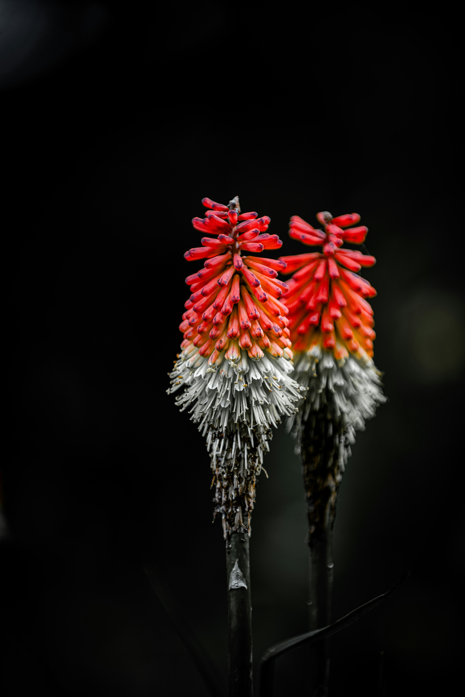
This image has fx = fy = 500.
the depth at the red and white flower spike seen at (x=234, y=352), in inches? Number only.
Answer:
8.7
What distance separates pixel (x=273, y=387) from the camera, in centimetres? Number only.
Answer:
23.2
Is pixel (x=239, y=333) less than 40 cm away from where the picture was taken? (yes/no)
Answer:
Yes
